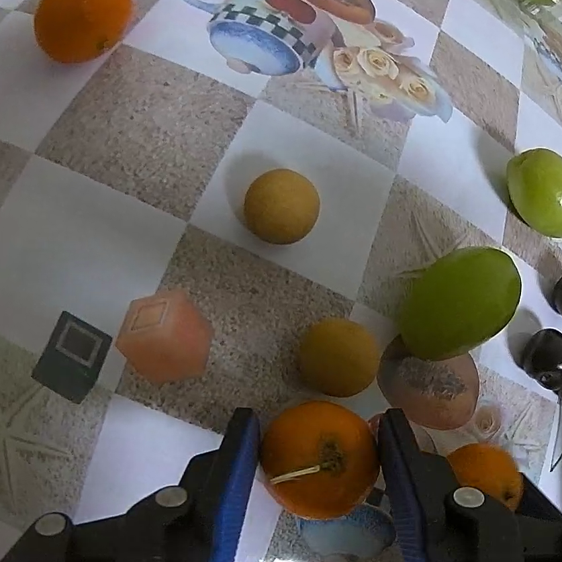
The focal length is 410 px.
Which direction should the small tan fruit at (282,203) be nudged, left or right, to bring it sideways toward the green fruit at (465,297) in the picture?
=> right
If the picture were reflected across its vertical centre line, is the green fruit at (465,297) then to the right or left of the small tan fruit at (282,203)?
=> left
